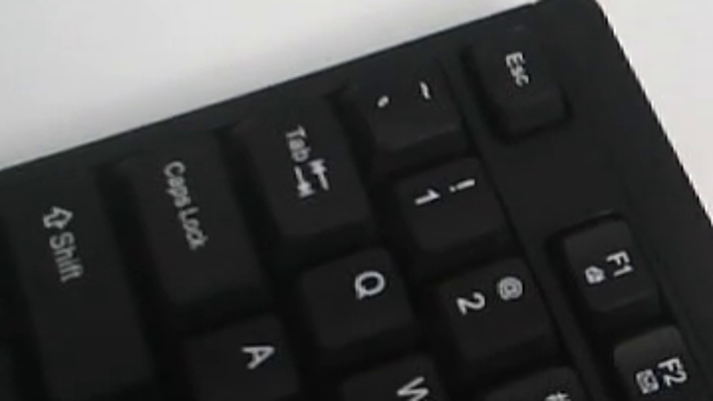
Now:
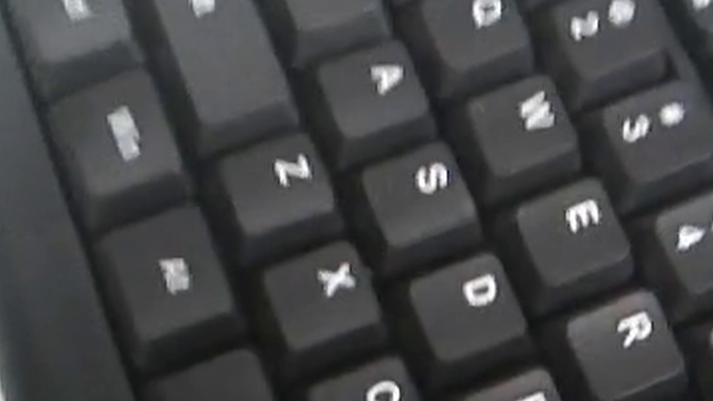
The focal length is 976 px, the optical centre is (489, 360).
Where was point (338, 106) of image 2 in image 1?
[202, 384]
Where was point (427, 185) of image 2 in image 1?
out of view
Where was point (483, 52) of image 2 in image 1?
[363, 326]
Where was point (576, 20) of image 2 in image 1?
[462, 299]
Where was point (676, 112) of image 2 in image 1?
[562, 397]
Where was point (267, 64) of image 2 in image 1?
[131, 339]
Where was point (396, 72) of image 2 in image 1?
[268, 351]
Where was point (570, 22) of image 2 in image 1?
[456, 300]
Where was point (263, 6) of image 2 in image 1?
[136, 274]
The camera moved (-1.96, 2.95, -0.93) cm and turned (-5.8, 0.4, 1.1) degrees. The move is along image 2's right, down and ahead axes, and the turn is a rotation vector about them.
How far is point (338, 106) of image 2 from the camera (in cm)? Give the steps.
In image 1: (202, 384)
Lens distortion: small
With the camera's turn undone = (202, 384) rotated by (5.8, -0.4, -1.1) degrees = (193, 291)
Parallax in y = 291 - 106 = 185 px
Pixels from centre = 291 - 360 = -69 px
Depth = (focal length × move down - pixels from centre × move ahead) / parallax = (976 × 2.95 - (-69) × (-0.93)) / 185 = (2879.2 - 64.17) / 185 = 2815.03 / 185 = 15.2 cm
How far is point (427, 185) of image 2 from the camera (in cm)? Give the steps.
In image 1: out of view, so can't triangulate
Estimated depth ≈ 14.9 cm
